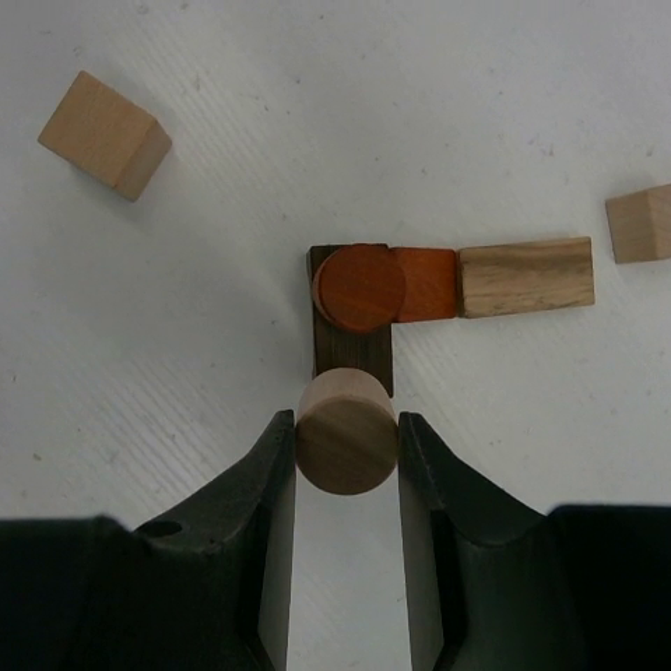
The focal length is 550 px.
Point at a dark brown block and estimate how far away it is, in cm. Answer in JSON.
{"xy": [354, 354], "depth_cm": 21.0}
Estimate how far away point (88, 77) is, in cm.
18.4
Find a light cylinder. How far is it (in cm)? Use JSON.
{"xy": [347, 438], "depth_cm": 14.3}
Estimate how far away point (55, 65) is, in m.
0.203
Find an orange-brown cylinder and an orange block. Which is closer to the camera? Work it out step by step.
Orange-brown cylinder: pixel (364, 287), depth: about 17.8 cm
Orange block: pixel (427, 284), depth: about 22.3 cm
Depths: 17.8 < 22.3
Closer to the camera: orange-brown cylinder
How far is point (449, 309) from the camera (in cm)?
23.2
